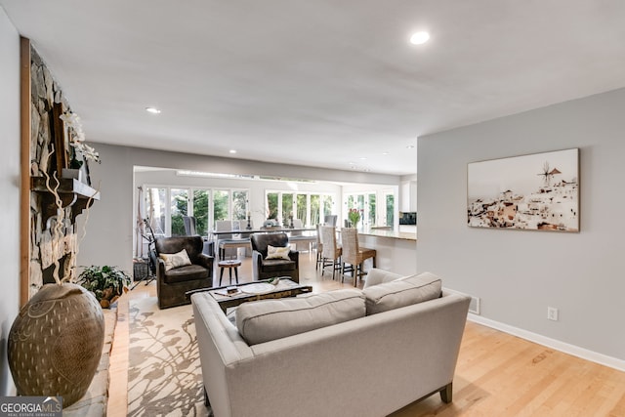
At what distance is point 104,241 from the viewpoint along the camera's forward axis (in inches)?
184

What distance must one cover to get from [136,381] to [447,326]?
2.46 m

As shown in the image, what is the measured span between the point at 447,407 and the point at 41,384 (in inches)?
94.8

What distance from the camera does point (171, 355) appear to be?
2.78 metres

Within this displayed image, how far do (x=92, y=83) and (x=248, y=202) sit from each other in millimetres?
7381

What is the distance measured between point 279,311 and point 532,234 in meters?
3.01

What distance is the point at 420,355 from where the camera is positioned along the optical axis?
6.02 ft

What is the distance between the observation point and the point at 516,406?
2055mm

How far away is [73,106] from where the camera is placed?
3.06m

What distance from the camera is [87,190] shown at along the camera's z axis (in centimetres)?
237

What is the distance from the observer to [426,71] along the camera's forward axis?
2.26 metres

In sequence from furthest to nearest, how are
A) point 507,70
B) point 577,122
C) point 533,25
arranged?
1. point 577,122
2. point 507,70
3. point 533,25

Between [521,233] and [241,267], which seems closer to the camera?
[521,233]

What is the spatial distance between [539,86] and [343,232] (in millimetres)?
3454

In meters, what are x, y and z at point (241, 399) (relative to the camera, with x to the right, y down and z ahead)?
(-0.31, 0.83, 1.26)

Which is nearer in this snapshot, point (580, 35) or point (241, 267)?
point (580, 35)

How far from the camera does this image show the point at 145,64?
216cm

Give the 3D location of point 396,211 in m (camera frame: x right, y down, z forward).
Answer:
(2.80, 0.10, 9.65)

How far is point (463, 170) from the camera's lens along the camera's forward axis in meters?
3.72

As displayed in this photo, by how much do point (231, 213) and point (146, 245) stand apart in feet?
8.63

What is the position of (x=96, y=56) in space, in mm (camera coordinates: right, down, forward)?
(-1528, -1076, 2055)

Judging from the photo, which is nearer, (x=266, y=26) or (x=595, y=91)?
(x=266, y=26)

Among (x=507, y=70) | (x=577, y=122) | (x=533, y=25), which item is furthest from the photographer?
(x=577, y=122)
